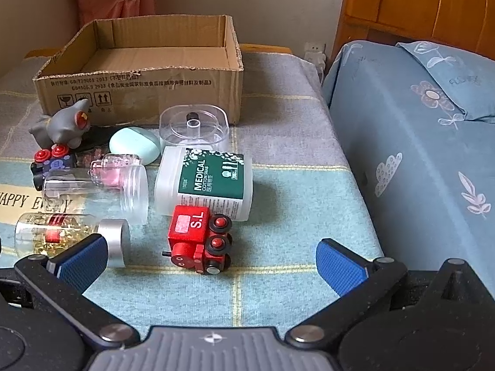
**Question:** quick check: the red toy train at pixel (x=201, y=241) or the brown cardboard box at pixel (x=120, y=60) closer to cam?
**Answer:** The red toy train

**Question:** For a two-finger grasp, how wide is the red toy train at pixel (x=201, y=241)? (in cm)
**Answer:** Approx. 5.0 centimeters

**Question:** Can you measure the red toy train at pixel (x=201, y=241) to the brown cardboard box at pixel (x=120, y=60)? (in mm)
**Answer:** Approx. 385 millimeters

